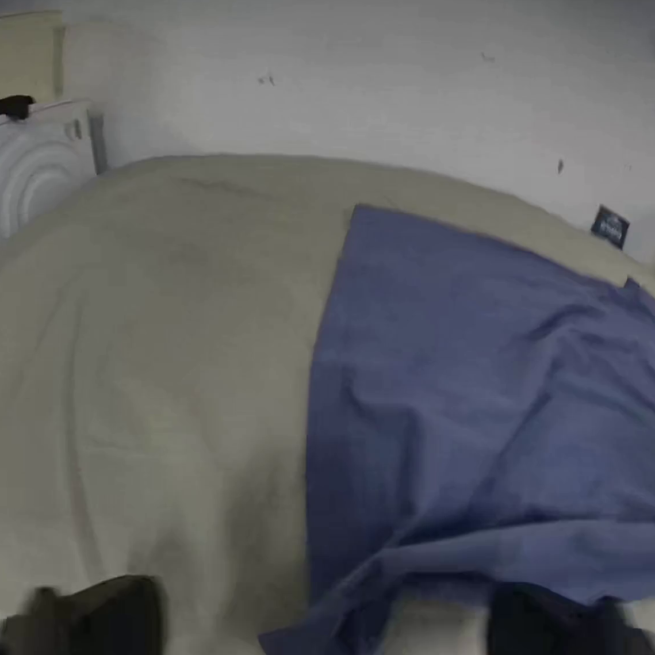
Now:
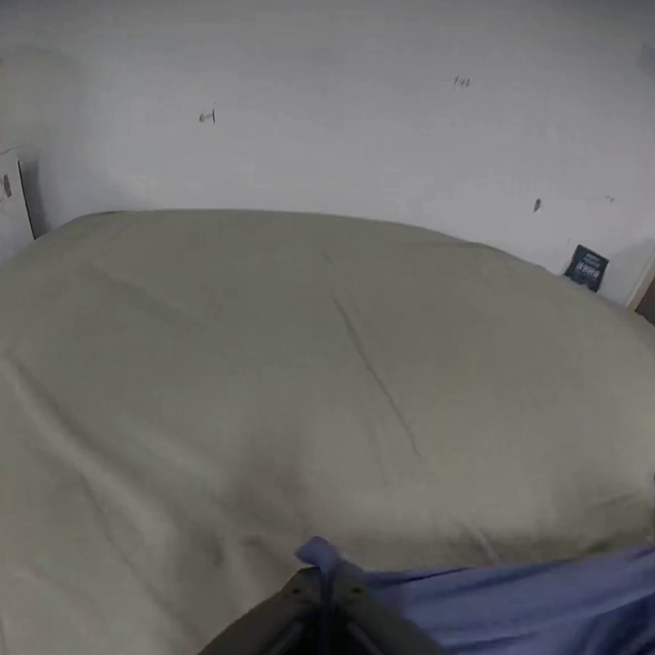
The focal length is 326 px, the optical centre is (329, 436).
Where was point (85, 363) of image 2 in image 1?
[188, 215]
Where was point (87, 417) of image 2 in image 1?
[195, 234]
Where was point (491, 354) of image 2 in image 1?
[516, 242]
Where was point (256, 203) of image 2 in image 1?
[307, 153]
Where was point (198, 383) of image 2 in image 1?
[289, 220]
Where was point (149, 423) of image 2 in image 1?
[251, 234]
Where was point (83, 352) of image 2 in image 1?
[183, 212]
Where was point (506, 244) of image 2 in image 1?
[534, 198]
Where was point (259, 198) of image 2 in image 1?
[310, 149]
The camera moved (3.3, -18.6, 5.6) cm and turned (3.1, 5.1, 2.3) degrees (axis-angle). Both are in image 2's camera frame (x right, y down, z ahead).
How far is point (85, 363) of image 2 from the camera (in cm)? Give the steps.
Match in image 1: (188, 215)
Lens distortion: too large to triangulate
Depth ≈ 28.1 cm
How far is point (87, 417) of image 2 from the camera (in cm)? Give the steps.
Match in image 1: (195, 234)
Lens distortion: too large to triangulate
Depth ≈ 24.2 cm
